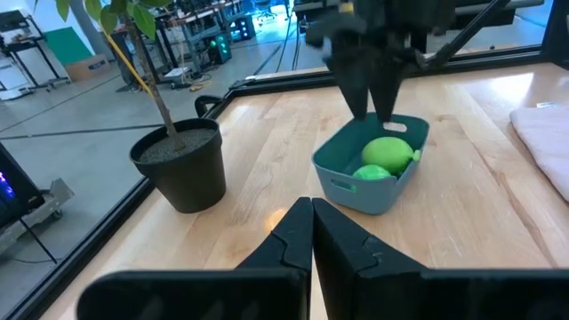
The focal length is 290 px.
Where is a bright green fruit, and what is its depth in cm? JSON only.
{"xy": [366, 170], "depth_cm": 33.1}
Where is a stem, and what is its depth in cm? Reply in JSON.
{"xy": [135, 36], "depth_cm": 31.6}
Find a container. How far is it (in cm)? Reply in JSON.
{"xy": [368, 196], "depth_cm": 29.9}
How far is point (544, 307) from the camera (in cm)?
3.7
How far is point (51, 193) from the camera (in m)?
1.945
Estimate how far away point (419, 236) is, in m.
0.300
